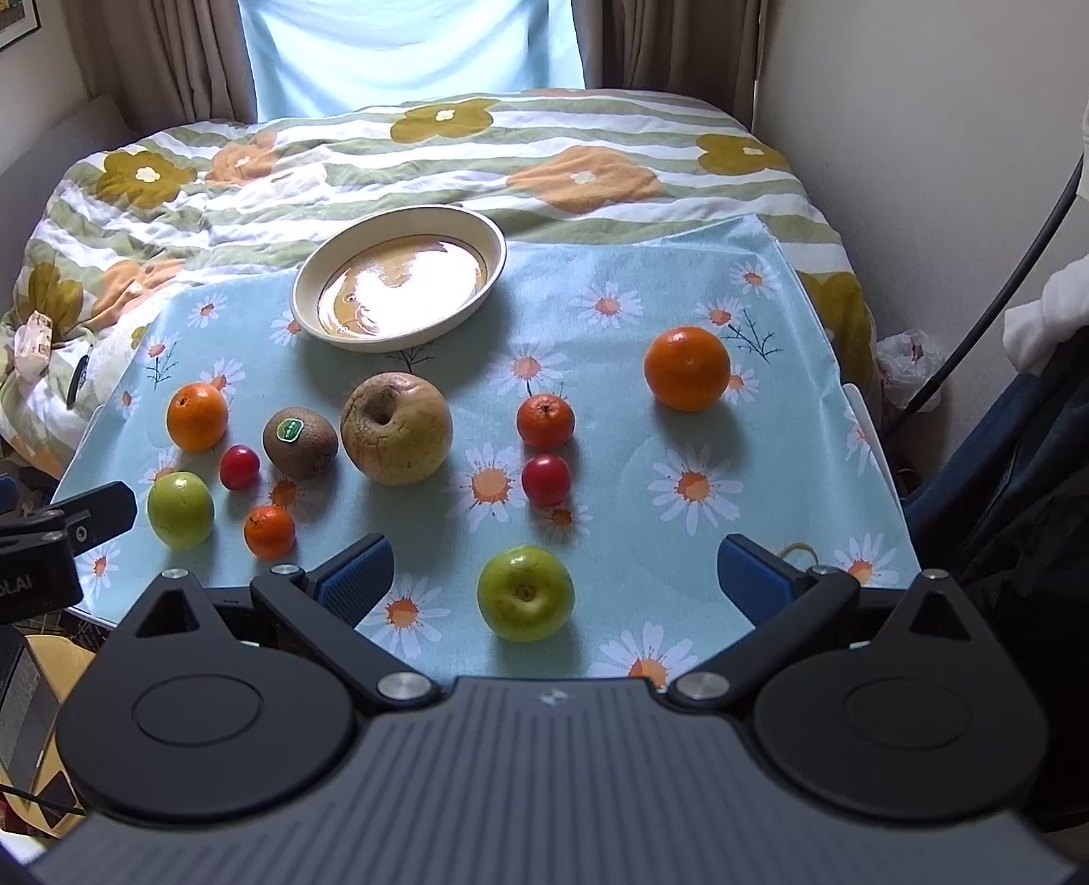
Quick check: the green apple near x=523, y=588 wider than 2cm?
Yes
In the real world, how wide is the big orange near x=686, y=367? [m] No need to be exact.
Around 0.06m
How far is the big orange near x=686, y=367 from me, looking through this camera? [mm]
Around 326mm
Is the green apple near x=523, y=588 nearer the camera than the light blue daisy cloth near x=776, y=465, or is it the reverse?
The green apple
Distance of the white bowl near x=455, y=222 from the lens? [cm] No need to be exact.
Around 47cm
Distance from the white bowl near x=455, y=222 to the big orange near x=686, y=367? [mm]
Around 279mm
